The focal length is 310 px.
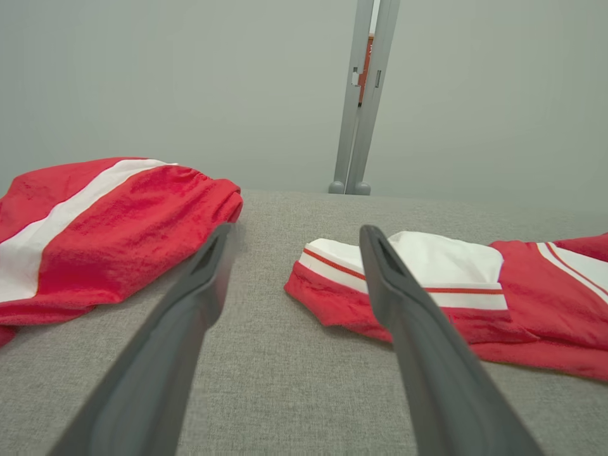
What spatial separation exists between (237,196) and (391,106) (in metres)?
0.539

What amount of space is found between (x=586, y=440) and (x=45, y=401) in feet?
1.126

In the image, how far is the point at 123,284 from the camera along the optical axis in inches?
9.38

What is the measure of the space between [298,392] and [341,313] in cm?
6.1

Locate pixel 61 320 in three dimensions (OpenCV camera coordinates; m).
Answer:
(-0.189, 0.072, 0.228)

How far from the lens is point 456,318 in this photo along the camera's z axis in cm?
23.0

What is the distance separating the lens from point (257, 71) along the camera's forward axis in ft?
2.081

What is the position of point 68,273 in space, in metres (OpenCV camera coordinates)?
(-0.185, 0.036, 0.231)

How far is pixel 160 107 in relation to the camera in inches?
25.92

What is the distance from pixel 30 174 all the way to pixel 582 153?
1.083 m

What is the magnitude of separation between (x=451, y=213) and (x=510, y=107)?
0.458 m

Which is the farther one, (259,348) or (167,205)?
(167,205)

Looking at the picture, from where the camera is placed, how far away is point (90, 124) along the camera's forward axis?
0.667m

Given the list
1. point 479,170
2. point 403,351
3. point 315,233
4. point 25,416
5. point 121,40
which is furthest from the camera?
point 479,170

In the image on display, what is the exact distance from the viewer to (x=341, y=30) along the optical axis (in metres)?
0.603

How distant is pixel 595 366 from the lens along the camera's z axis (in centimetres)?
22.7

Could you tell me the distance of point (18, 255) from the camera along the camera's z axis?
0.733 ft

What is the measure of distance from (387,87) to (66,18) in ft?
2.185

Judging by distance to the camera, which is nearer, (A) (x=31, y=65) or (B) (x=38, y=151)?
(A) (x=31, y=65)

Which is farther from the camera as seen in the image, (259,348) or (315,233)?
(315,233)

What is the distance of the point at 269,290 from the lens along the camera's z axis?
273 millimetres

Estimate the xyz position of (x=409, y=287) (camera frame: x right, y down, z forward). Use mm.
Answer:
(27, 15, 81)

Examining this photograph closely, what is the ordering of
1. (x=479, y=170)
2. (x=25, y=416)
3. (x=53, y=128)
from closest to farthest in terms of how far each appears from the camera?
(x=25, y=416) < (x=53, y=128) < (x=479, y=170)
